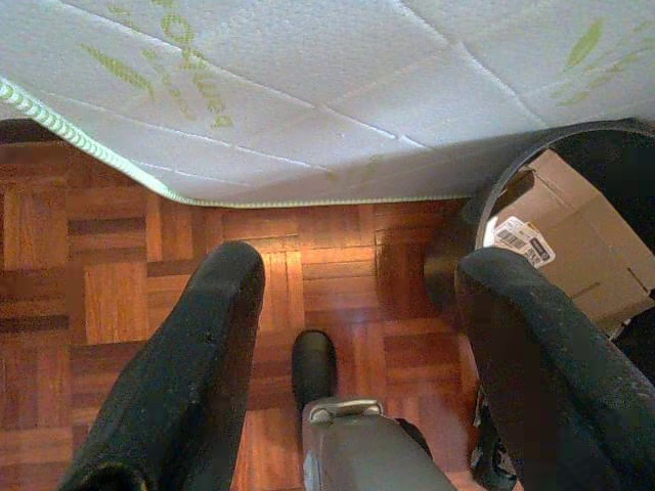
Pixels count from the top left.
> Which one is more distant from the lens: pixel column 329, row 160 or the barcode label at column 522, row 240?
(A) pixel column 329, row 160 (B) the barcode label at column 522, row 240
B
> Depth to pixel column 491, row 272, please.
(A) 0.040 m (B) 0.088 m
B
> distance from camera to pixel column 280, row 399?
(A) 0.649 m (B) 0.308 m
A
